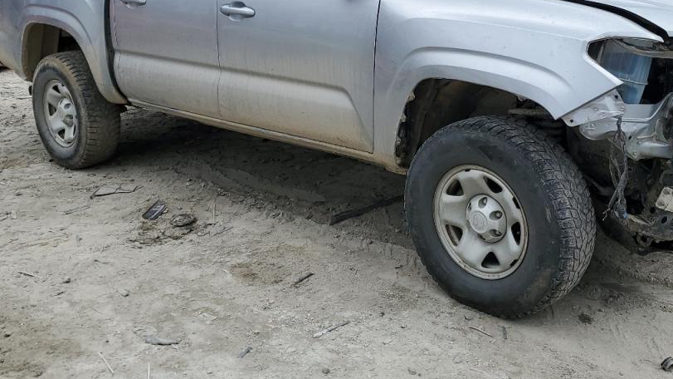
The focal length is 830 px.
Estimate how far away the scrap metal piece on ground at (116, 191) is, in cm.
543.0
